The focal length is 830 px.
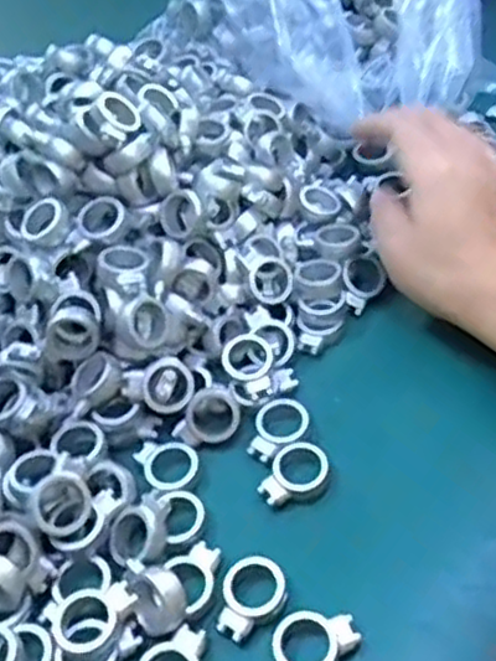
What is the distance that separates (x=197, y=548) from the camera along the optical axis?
1.209 ft

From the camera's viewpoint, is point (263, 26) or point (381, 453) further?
point (263, 26)

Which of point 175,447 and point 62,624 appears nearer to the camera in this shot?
point 62,624

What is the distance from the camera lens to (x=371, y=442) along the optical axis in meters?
0.402

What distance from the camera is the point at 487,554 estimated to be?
1.181 ft

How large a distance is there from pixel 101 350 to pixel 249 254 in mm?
92

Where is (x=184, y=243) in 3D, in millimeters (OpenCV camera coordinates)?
(-34, -46, 437)

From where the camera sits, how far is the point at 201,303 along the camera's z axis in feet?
1.428

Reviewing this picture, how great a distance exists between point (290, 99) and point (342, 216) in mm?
95

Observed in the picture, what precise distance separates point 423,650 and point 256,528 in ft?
0.280

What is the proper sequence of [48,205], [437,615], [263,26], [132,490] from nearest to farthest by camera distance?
1. [437,615]
2. [132,490]
3. [48,205]
4. [263,26]

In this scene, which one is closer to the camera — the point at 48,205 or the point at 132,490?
the point at 132,490

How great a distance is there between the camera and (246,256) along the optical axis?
0.442 meters

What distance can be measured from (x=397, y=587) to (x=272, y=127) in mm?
269

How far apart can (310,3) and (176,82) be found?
108 millimetres

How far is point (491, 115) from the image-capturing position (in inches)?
22.02

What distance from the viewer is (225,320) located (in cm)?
43.8

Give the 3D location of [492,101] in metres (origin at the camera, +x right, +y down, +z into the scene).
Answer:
(0.173, -0.162, 0.579)

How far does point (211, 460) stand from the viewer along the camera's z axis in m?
0.406

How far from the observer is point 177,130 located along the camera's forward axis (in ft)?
1.471

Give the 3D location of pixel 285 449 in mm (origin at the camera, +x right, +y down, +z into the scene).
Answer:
(18, 56, 396)

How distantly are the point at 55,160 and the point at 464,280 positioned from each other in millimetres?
219

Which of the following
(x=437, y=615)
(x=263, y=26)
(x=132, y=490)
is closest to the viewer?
(x=437, y=615)
